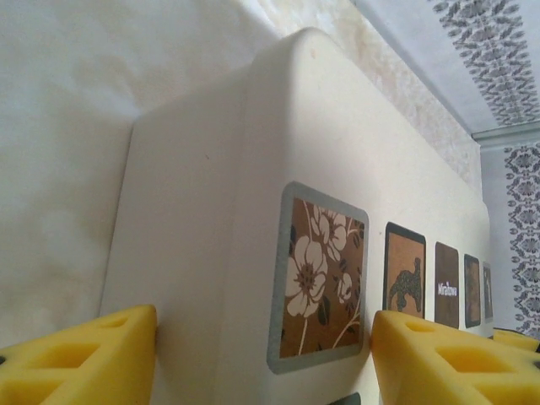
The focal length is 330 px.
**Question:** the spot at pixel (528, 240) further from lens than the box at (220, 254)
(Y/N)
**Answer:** Y

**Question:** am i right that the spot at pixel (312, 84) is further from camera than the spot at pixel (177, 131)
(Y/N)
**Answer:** N

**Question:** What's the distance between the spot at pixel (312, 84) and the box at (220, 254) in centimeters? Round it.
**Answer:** 5 cm

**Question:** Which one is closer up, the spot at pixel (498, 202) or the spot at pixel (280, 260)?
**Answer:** the spot at pixel (280, 260)

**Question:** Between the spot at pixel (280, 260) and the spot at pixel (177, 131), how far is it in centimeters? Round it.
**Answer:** 6 cm

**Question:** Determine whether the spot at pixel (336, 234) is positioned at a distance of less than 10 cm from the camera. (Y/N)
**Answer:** Y

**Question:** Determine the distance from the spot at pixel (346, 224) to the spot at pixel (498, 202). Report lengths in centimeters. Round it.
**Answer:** 81 cm

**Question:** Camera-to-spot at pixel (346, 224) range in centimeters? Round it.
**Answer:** 9 cm

